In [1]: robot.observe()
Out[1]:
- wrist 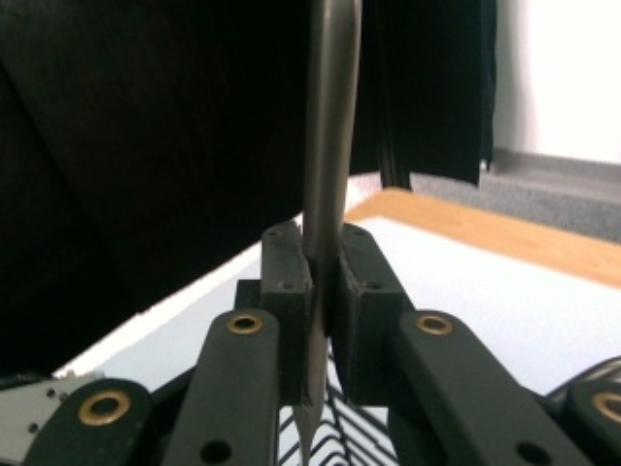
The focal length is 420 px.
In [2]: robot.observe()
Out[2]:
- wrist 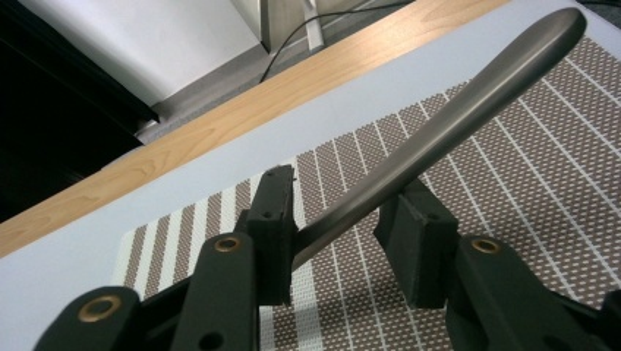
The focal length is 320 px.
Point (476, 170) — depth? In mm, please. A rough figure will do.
137 millimetres

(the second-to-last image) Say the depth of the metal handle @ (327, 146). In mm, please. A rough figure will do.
83 millimetres

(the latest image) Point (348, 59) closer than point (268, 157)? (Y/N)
N

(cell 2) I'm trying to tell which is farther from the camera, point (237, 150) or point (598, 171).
point (237, 150)

